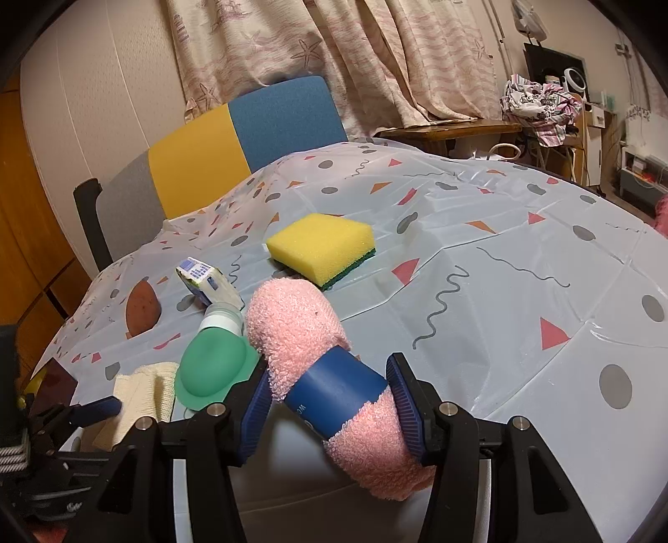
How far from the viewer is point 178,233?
679 millimetres

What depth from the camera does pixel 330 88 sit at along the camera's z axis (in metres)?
0.814

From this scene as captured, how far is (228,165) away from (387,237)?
78.7cm

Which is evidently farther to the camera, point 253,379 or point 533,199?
point 533,199

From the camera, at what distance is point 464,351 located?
0.134 m

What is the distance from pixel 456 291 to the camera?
0.167 m

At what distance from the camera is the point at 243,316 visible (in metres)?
0.231

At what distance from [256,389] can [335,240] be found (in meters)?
0.162

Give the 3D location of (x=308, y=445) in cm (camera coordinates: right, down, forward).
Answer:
(-1.3, 8.2, 12.0)

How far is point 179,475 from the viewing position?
111 millimetres

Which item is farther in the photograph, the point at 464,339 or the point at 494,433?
the point at 464,339

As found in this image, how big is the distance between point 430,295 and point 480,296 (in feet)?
0.122

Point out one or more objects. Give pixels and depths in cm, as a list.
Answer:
- pink towel roll (301, 321): 10.9 cm
- counter (501, 259): 18.2 cm

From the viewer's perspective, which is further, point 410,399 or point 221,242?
point 221,242

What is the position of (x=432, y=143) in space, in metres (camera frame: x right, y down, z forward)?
(0.320, -0.474, 0.674)

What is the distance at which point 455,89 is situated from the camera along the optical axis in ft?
2.576

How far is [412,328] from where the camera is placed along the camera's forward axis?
16.2cm

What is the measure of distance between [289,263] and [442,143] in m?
0.780
